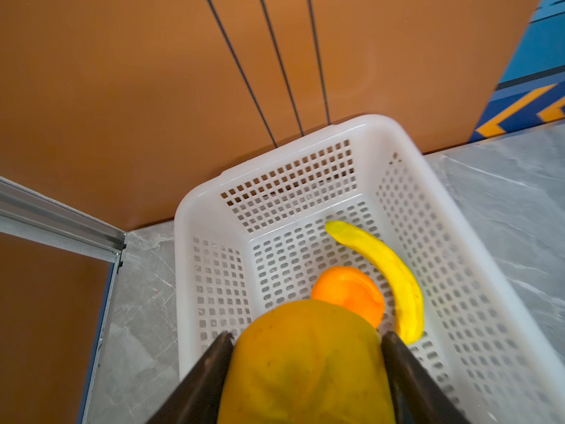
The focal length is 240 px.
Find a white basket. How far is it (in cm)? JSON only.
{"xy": [255, 252], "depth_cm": 34.2}
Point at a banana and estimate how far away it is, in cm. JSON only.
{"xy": [344, 232], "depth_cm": 30.1}
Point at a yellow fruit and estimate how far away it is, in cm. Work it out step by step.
Position in the image: (305, 378)
Endpoints: (230, 364), (383, 364)
Apparent span = 383 - 230 = 153 px
Real span ≈ 5.3 cm
Depth = focal length * real span / apparent span = 240 * 5.3 / 153 = 8.3 cm
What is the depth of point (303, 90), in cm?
25.8
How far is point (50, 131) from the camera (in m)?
0.25
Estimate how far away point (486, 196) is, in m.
0.32
